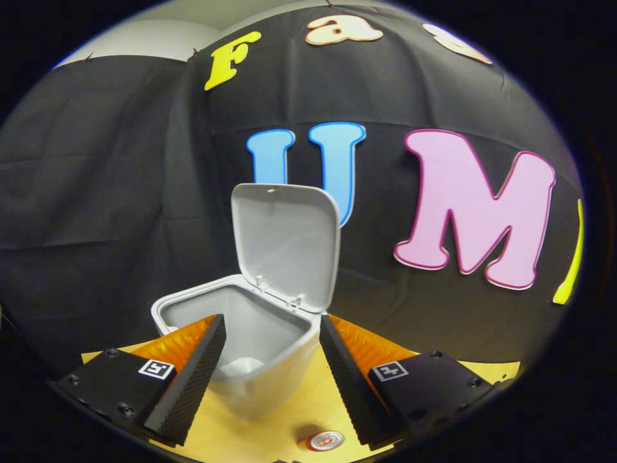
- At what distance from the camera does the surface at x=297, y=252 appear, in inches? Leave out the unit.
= 10.4
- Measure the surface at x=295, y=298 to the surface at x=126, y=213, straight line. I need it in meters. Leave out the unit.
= 0.687
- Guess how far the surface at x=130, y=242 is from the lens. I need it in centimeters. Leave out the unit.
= 54.2
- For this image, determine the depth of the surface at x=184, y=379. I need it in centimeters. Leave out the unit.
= 5.4
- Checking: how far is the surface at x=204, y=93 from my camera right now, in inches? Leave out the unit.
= 21.4
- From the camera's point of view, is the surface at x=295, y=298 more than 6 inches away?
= Yes.
